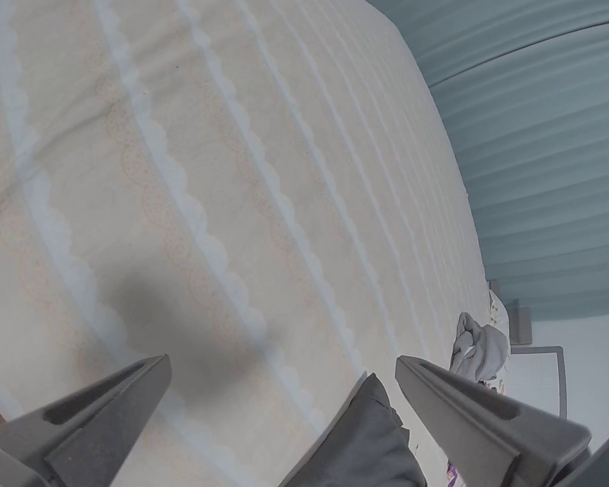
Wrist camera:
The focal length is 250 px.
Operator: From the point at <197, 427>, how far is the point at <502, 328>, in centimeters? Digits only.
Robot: 146.6
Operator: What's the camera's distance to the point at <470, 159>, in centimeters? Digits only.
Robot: 127.9
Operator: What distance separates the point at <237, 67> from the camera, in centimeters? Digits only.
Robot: 19.1
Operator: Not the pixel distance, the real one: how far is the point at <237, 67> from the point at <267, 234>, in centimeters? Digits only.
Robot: 15.7
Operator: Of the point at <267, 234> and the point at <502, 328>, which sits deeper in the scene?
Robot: point at <502, 328>
